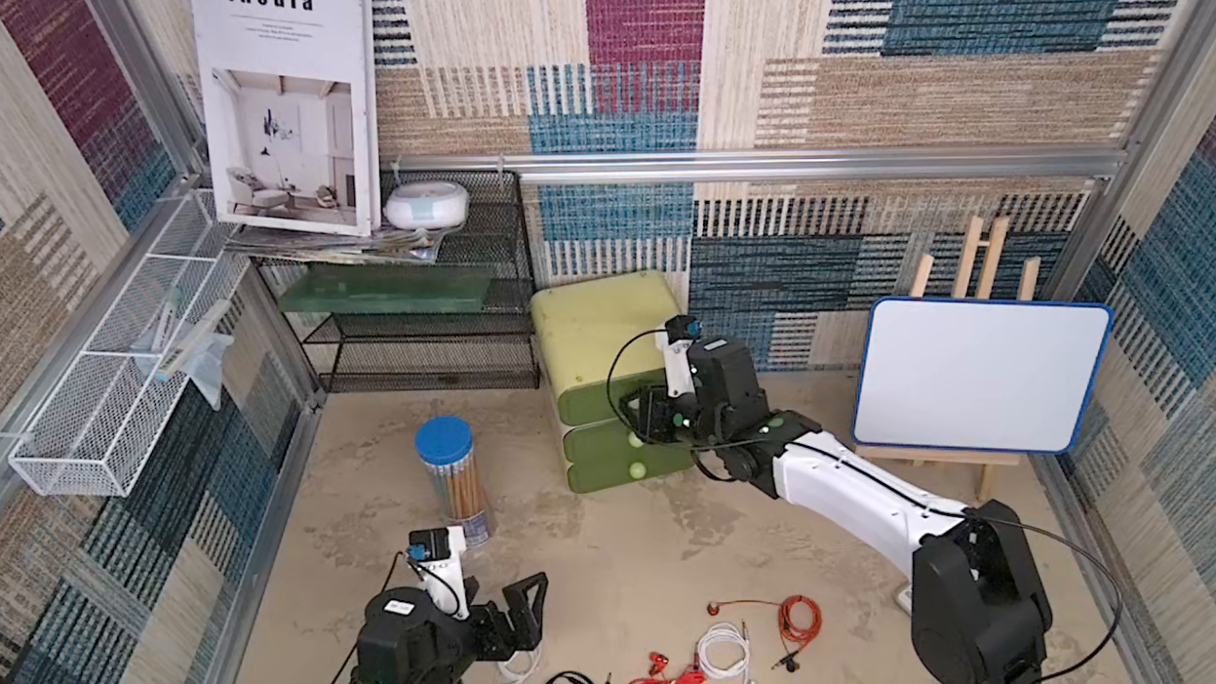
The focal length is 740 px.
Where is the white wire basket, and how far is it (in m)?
(96, 422), 0.723 m
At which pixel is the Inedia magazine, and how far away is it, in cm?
(284, 165), 82.3 cm
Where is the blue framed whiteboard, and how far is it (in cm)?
(1018, 377), 97.6 cm
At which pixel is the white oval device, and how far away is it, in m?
(423, 206), 0.879 m
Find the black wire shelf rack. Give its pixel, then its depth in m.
(458, 322), 1.180 m
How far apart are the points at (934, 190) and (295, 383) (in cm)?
102.5
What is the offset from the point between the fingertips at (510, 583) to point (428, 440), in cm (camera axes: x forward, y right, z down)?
7.2, -11.2, -16.0
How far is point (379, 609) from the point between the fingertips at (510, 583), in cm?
21.4
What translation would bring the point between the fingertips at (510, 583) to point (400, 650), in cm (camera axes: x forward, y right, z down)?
-22.1, -5.2, 1.5
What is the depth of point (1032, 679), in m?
0.592
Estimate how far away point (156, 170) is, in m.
0.896
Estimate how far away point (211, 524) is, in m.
0.987
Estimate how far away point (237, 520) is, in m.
1.055
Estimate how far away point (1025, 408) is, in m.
0.985
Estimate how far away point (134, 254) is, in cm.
82.5
